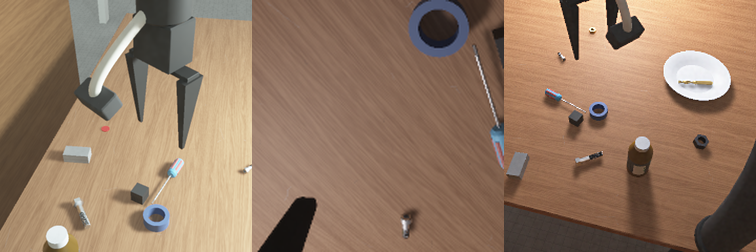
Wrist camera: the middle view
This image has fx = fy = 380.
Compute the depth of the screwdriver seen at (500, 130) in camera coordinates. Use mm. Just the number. 325
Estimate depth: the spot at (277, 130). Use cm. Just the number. 38.8
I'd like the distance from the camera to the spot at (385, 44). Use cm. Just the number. 31.8
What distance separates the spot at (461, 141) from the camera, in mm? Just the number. 357
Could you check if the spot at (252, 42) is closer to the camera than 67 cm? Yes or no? Yes
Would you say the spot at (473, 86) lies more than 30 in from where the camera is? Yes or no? No
